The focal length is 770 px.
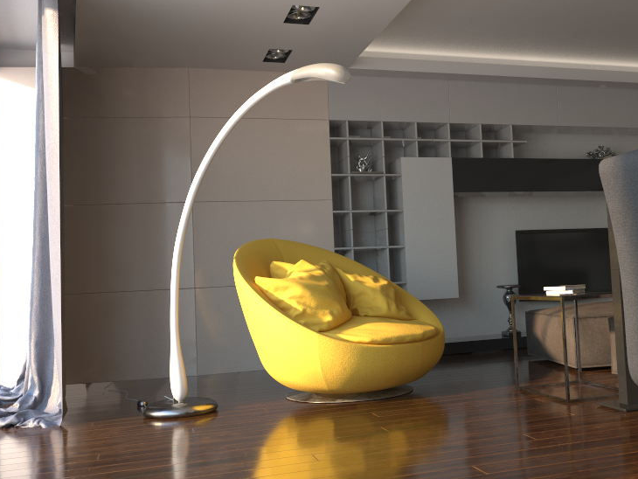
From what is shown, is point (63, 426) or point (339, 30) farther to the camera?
point (339, 30)

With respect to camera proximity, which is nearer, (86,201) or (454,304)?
(86,201)

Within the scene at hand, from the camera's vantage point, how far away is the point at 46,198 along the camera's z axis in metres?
4.75

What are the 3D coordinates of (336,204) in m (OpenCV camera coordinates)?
(0.17, -0.31, 7.05)

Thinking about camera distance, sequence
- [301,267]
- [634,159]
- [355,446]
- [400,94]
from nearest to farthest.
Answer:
[634,159], [355,446], [301,267], [400,94]

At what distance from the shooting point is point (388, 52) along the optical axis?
675 cm

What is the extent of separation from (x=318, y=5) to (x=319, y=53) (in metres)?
1.07

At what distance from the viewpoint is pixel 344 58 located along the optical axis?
625cm

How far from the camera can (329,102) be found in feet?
22.0

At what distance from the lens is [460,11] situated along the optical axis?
18.7ft

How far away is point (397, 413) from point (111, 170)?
3470mm

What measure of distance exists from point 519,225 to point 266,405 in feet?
12.6

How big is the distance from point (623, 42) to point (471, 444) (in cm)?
472

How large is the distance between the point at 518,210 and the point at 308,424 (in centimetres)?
431

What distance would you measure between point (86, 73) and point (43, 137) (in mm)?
1831

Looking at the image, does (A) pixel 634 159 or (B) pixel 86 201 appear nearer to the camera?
(A) pixel 634 159

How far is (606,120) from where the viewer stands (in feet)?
24.0

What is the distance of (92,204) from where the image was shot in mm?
6377

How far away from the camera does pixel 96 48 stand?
5.94 meters

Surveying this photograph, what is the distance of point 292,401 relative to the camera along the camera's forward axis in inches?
182

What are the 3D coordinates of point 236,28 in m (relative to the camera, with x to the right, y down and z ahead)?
(-0.57, -1.48, 5.50)

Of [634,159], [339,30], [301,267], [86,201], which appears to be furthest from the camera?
[86,201]

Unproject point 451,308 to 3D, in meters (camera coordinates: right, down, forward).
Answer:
(1.26, 0.66, 7.24)
